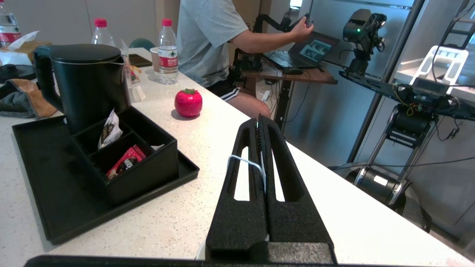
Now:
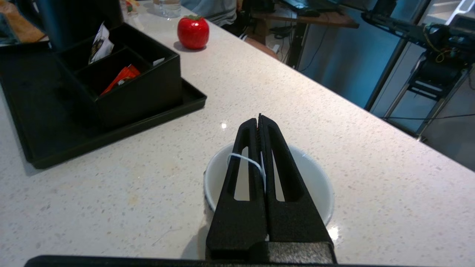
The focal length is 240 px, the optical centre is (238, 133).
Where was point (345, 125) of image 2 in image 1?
[318, 191]
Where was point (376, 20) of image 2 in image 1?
[352, 78]
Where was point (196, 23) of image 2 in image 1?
[191, 97]
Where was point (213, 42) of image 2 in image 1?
[206, 109]
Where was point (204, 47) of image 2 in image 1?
[198, 115]
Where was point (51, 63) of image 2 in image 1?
[64, 136]
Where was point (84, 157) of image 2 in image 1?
[93, 230]
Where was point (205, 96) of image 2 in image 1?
[198, 168]
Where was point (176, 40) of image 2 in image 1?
[174, 108]
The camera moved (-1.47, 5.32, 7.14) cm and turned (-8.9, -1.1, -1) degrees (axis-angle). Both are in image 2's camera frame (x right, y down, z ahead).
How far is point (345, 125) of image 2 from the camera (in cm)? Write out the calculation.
Match in image 1: (318, 191)
Lens distortion: small
Corrected for the turn = (318, 191) rotated by (8.9, 1.1, 1) degrees = (320, 154)
Disparity in y = 154 - 125 = 29 px
Pixels from centre = 154 - 133 = 21 px
Depth = (focal length × move down - pixels from centre × move ahead) / disparity = (240 × 5.32 - 21 × 7.14) / 29 = (1276.8 - 149.94) / 29 = 1126.86 / 29 = 38.9 cm
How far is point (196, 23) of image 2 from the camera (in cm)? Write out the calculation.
Match in image 1: (191, 97)
Lens distortion: small
Corrected for the turn = (191, 97) rotated by (8.9, 1.1, 1) degrees = (195, 57)
Disparity in y = 57 - 23 = 34 px
Pixels from centre = 57 - 133 = -76 px
Depth = (focal length × move down - pixels from centre × move ahead) / disparity = (240 × 5.32 - (-76) × 7.14) / 34 = (1276.8 - (-542.64)) / 34 = 1819.44 / 34 = 53.5 cm
